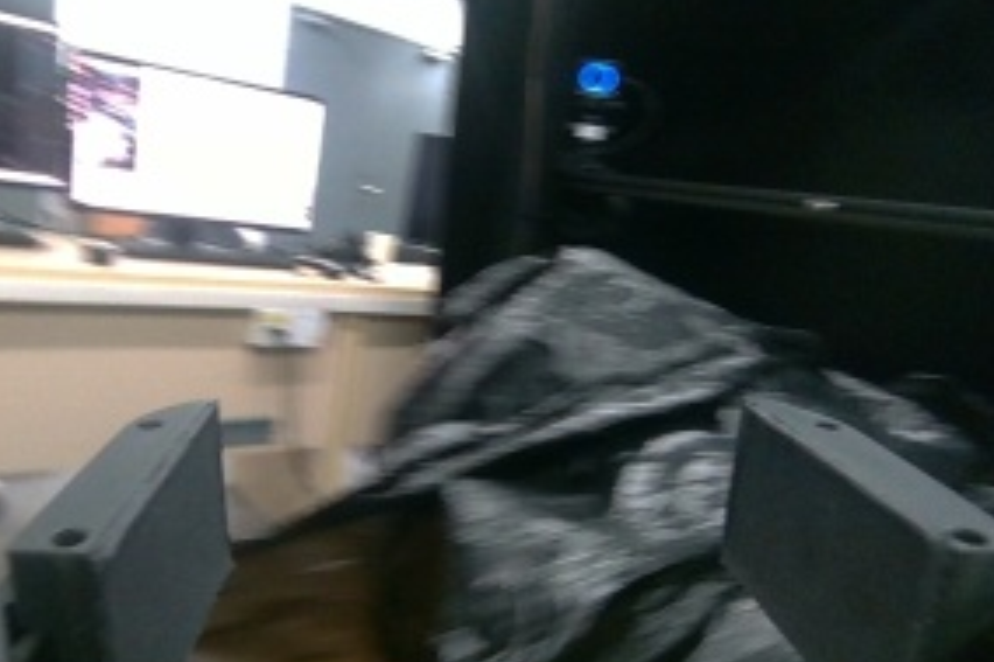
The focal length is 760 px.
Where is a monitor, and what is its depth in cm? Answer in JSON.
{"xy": [194, 145], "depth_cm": 188.3}
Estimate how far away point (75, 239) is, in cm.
174.1
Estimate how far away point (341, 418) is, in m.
1.933
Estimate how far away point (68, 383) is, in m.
1.521
